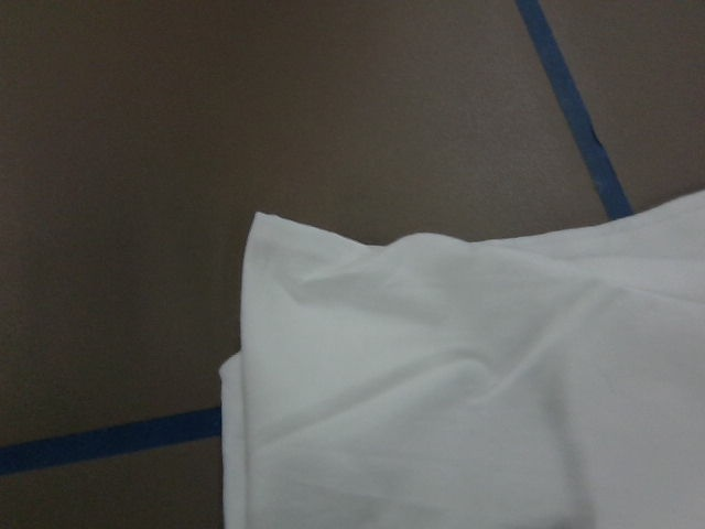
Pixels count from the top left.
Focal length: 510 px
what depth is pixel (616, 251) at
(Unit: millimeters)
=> 191 mm
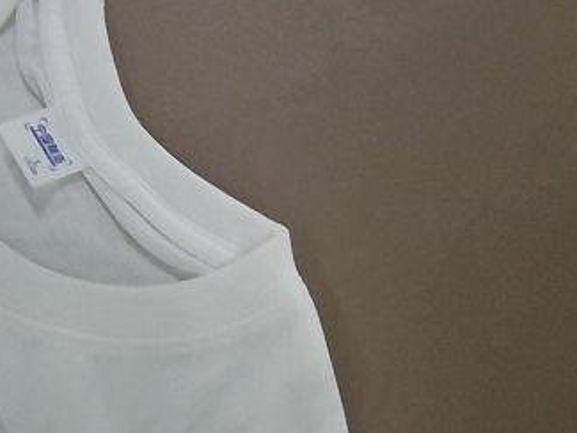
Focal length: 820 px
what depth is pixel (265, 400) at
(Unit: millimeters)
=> 295 mm
